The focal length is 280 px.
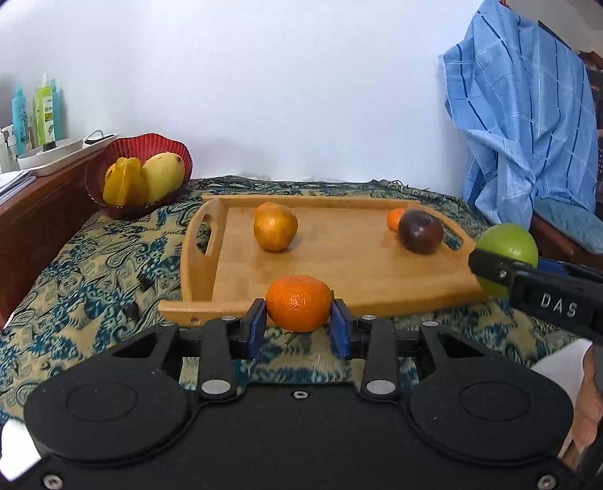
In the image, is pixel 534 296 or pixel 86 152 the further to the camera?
pixel 86 152

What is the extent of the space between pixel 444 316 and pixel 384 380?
0.793ft

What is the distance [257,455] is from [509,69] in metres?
0.83

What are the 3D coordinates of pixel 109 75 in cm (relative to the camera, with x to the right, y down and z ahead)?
(-49.1, -41.7, 51.3)

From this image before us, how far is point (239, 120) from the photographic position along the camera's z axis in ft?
2.07

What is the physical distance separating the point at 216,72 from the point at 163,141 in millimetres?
213

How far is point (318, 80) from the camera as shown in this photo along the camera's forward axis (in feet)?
1.98

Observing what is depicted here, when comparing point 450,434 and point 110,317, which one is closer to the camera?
point 450,434

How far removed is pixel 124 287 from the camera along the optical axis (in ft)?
0.87

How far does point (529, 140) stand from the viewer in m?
0.57

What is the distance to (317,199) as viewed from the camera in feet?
1.48

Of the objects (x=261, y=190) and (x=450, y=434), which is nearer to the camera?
(x=450, y=434)

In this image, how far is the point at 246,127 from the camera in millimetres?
642

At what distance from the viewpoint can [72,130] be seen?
0.56 m

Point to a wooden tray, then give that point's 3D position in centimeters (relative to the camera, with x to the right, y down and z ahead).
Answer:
(339, 271), at (4.5, 3.8, 30.8)

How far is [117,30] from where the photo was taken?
45.5 centimetres

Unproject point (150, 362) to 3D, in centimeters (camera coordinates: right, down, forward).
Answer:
(-4.2, 3.5, 6.5)

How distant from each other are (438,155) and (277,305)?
767 millimetres

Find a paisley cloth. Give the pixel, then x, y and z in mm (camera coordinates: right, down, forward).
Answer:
[94,264], at (-265, 35, 293)
